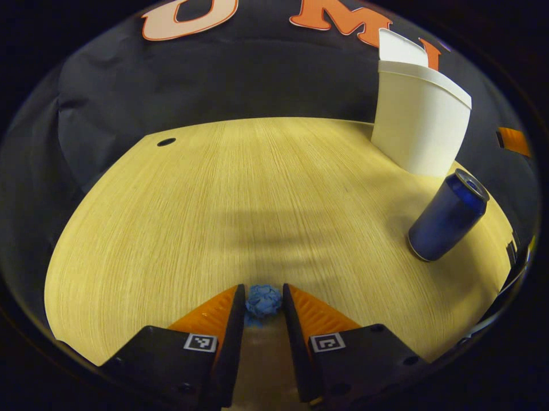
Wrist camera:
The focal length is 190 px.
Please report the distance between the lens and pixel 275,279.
0.141 m.
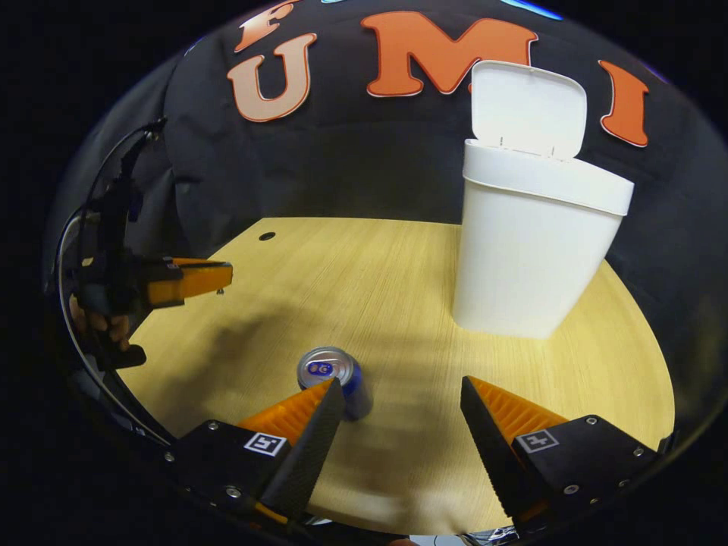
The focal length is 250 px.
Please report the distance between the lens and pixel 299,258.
0.487 m.
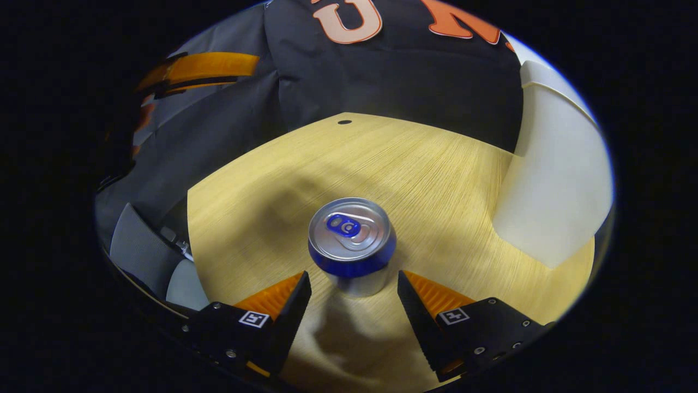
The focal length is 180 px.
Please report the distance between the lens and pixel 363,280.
0.111 m.
